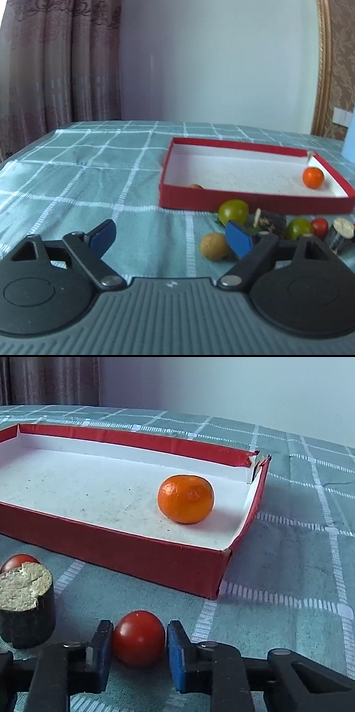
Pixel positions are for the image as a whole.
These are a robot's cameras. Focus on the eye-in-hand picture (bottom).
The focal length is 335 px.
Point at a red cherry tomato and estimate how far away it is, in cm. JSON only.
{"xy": [139, 638], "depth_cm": 13.5}
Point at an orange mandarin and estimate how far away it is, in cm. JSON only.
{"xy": [186, 498], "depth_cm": 25.0}
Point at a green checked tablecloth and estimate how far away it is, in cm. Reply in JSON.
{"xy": [343, 587], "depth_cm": 20.3}
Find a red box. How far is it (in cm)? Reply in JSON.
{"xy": [99, 549], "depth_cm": 20.9}
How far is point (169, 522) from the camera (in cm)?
26.8
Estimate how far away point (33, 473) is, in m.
0.35
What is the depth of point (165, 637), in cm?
14.1
